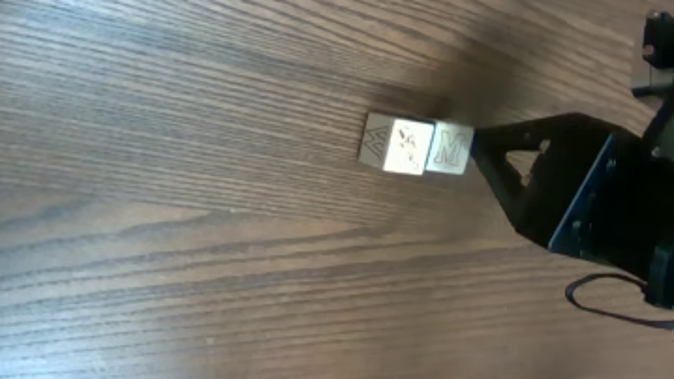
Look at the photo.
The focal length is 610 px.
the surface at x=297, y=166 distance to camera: 36.4 centimetres
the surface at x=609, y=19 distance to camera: 46.3 centimetres
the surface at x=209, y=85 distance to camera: 32.4 centimetres
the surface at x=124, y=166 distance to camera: 31.1 centimetres
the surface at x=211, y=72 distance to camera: 32.3 centimetres
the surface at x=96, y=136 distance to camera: 30.0 centimetres
